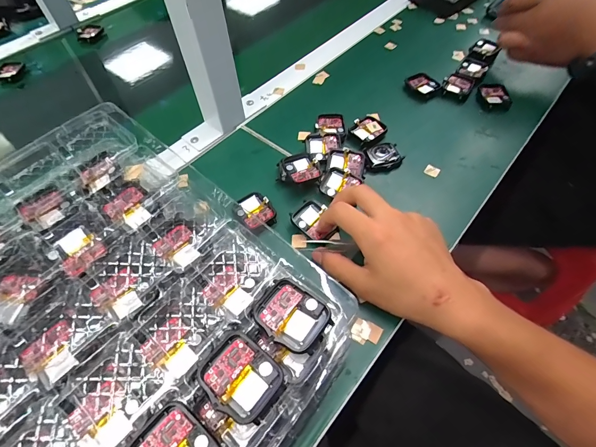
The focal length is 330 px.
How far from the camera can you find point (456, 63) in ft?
1.62

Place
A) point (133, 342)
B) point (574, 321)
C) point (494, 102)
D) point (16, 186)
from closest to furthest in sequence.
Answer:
point (133, 342) → point (16, 186) → point (494, 102) → point (574, 321)

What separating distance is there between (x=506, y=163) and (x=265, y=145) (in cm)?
28.8

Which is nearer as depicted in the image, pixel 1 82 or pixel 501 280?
pixel 1 82

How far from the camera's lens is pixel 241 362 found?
7.84 inches

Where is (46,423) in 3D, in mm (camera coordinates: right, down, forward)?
(-142, 113, 187)

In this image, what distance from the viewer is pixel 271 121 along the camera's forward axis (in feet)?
1.49

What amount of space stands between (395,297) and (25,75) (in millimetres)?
660

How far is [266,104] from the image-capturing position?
46.6cm

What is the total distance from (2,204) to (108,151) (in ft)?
0.28

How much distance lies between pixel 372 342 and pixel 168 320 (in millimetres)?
168

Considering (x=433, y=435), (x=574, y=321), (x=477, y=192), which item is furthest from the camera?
(x=574, y=321)

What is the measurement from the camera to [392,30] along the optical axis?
0.56 m

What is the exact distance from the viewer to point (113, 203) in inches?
10.45

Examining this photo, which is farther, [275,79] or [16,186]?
[275,79]

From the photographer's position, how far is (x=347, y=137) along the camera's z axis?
41.7 cm

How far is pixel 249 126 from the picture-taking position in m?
0.45

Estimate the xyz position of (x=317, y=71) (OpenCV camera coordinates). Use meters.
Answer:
(0.030, -0.227, 0.494)

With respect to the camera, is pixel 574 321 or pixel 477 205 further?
pixel 574 321

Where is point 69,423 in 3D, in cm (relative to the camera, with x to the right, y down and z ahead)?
(-13.0, 11.3, 18.8)

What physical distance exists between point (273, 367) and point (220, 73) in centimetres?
31.8

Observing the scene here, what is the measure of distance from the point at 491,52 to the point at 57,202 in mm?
580

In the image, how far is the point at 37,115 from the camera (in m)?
0.55
